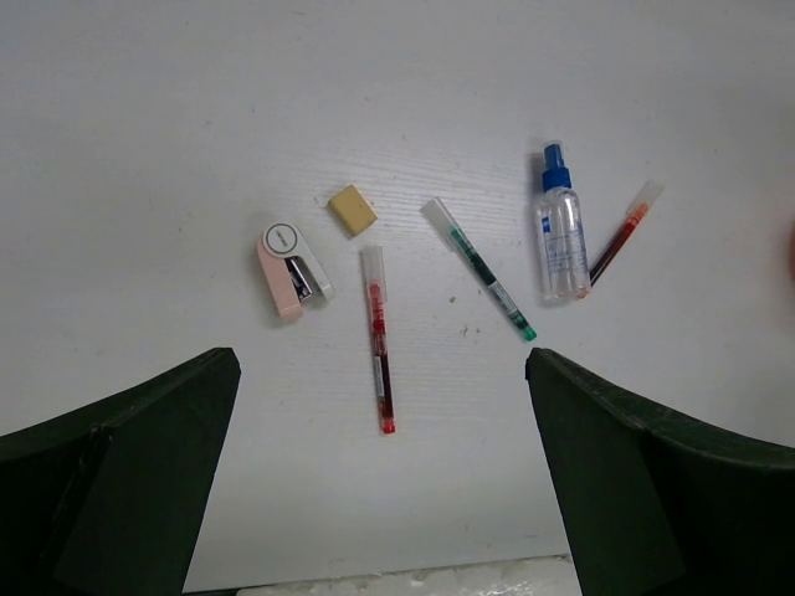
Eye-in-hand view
1. How far into the scene is the blue-capped bottle, counting from the camera? Roughly is fine. Say it as you would aloud.
Thirty-nine centimetres
2. you're the gripper. is the red pen at [370, 253] less than 30 centimetres from your fingertips? Reply YES or NO.
YES
3. How far must I translate sideways so my jaws align with the tan eraser? Roughly is fine. Say it as you would aloud.
Three centimetres to the left
4. what is distance of the green pen at [435, 210] to the camera
Roughly is fine. Say it as you would aloud.
Thirty-nine centimetres
5. Which direction, left or right, aligns the end effector with the green pen at [435, 210]?
Right
